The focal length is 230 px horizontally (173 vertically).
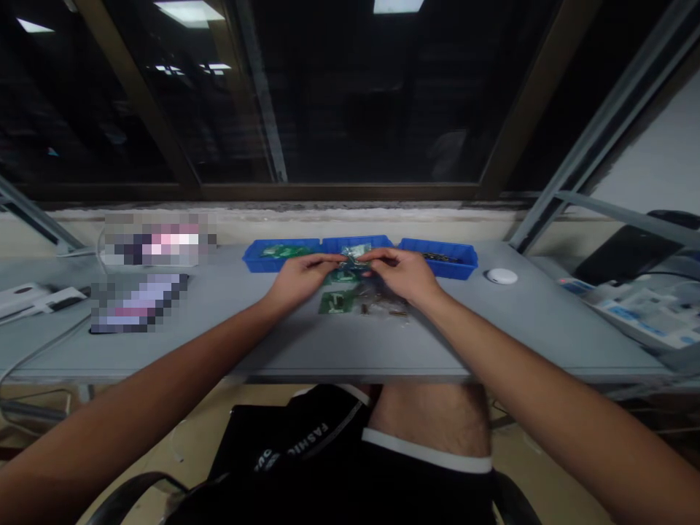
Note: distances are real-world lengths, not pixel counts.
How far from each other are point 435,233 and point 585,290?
34.2 centimetres

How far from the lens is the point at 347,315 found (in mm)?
364

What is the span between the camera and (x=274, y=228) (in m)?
0.601

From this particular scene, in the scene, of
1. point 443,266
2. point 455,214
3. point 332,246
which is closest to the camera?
point 443,266

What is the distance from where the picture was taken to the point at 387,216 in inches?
22.96

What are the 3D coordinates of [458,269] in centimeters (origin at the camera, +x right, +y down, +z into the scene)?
(20.4, 1.7, 43.1)

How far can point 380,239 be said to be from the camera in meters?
0.522

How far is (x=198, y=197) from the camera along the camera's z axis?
578mm

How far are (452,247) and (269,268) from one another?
388 millimetres

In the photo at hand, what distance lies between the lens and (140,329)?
1.265 ft

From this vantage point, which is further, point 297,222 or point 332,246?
point 297,222

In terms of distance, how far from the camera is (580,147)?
0.416 m

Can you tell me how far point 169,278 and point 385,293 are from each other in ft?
1.324

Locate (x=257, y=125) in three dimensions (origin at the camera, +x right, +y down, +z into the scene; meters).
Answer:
(-0.188, -0.371, 0.470)

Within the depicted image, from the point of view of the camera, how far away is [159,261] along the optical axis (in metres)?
0.481

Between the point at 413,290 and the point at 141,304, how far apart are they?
0.451 meters

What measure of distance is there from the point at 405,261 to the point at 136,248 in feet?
1.739

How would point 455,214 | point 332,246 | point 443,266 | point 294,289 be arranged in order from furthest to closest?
point 455,214 → point 332,246 → point 443,266 → point 294,289

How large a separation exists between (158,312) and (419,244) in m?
0.541

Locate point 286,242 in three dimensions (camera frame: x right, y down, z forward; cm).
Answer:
(-14.4, -6.0, 51.7)

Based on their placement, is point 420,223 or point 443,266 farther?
point 420,223

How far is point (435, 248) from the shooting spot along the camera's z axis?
1.664 ft

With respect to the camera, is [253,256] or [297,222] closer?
[253,256]
